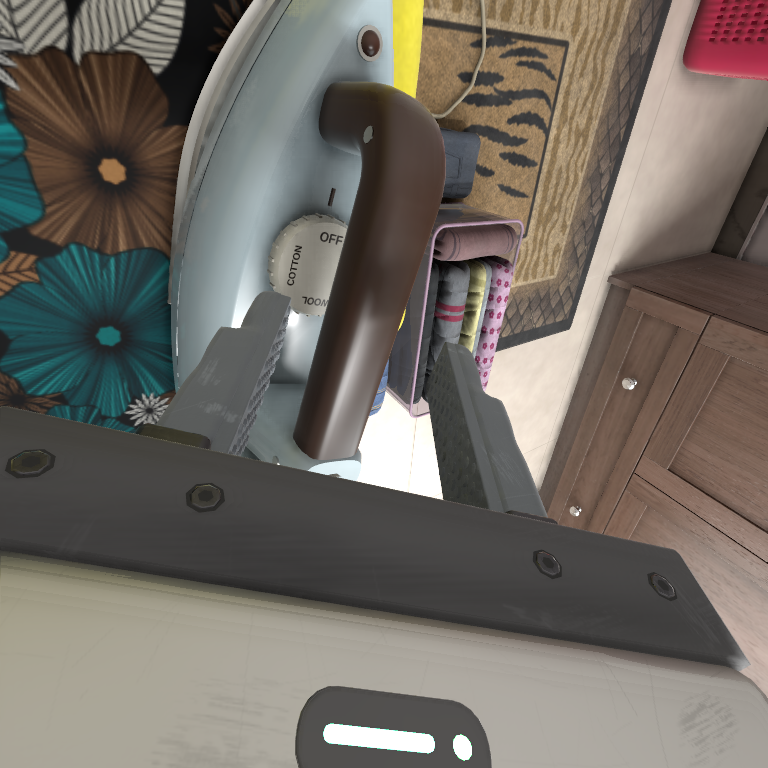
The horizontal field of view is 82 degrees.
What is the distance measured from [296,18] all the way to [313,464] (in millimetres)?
190

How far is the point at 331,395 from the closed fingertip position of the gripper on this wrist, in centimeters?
3.9

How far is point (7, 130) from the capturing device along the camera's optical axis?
0.180 m

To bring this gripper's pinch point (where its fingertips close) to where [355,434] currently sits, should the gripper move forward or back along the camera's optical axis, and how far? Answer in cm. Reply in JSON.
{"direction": "forward", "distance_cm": 4.8}

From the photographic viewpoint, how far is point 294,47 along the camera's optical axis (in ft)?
0.596

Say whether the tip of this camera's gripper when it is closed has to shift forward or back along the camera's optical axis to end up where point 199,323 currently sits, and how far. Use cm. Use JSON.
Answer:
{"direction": "forward", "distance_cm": 6.3}

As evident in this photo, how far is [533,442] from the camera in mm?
1464

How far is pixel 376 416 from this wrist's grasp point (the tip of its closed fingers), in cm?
83.8

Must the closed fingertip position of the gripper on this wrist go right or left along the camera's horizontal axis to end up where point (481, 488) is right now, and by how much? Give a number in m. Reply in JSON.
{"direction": "right", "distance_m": 0.029}

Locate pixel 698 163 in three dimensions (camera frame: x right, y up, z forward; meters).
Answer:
(0.846, 0.593, 1.173)

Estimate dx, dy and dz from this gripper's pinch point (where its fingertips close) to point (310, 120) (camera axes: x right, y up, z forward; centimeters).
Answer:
(-2.4, 9.8, 3.4)

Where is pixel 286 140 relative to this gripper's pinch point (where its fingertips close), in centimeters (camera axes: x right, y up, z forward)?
(-3.4, 8.9, 3.3)

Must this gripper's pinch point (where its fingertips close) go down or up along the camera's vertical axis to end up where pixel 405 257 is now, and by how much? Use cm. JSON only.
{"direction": "up", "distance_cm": 3.4}

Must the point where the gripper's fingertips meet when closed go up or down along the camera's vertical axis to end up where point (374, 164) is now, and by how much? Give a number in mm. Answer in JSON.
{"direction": "up", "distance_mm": 63}

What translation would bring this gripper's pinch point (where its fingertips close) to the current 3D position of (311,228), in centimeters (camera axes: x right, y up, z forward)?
(-2.6, 5.7, 4.7)

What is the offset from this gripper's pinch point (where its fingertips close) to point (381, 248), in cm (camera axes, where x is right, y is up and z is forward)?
(0.6, 3.5, 0.8)

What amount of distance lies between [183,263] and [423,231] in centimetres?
12.6

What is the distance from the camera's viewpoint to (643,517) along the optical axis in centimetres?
129.8

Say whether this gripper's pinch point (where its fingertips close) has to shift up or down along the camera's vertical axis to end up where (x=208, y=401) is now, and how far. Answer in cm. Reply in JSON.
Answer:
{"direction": "down", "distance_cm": 1.8}

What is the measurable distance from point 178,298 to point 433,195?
142 millimetres
